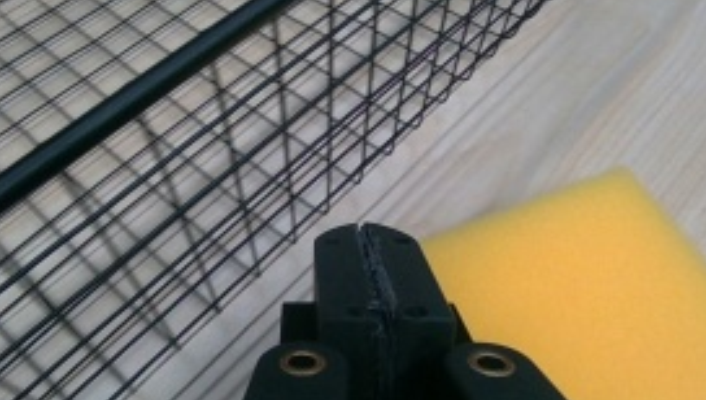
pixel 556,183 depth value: 16.6 centimetres.
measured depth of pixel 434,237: 15.4 centimetres.
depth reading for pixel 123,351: 13.0 centimetres.
